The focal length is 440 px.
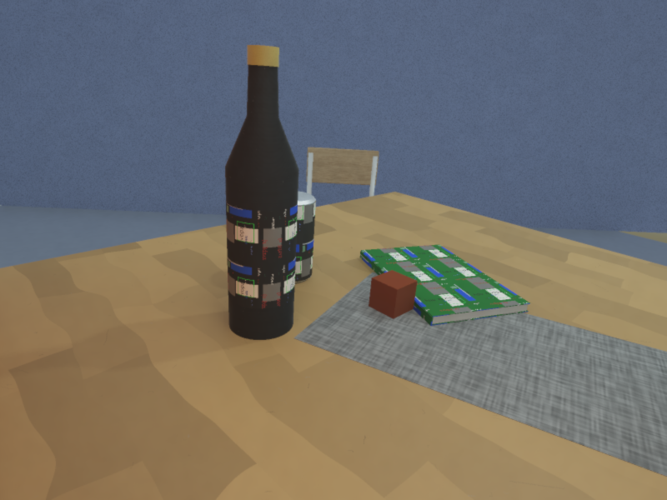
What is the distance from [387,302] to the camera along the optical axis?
551 millimetres

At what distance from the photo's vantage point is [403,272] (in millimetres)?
654

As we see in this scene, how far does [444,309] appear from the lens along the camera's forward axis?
55.4 centimetres

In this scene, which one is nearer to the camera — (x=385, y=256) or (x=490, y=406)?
(x=490, y=406)

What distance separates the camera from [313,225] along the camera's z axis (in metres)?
0.612

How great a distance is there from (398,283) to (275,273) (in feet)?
0.550

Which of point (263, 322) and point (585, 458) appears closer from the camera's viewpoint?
point (585, 458)

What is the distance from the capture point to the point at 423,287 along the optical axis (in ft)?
2.008

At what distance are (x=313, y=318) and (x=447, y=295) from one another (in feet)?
0.620

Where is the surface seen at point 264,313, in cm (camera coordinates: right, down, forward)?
(-7.5, 7.0, 47.6)

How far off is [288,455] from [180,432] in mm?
92

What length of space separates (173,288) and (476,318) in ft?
1.319

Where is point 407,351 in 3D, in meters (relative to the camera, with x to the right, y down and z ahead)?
(0.082, 0.113, 0.486)

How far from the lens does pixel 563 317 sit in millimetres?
584

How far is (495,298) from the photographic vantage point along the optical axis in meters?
0.593

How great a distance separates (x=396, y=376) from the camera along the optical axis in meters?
0.443

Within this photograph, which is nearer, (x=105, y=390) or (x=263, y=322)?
(x=105, y=390)
